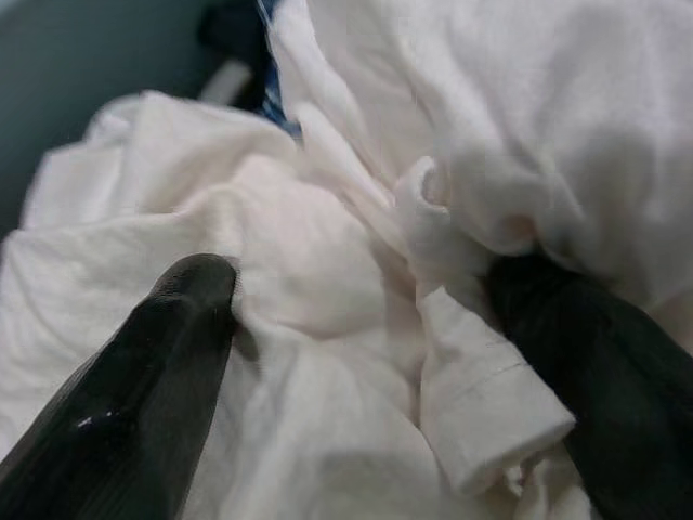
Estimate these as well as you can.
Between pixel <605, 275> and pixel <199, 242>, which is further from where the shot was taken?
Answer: Pixel <199, 242>.
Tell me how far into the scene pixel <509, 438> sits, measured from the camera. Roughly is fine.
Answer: About 0.07 meters.
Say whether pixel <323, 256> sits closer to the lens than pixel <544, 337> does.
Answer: No.
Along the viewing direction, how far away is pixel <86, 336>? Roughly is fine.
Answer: About 0.10 meters.
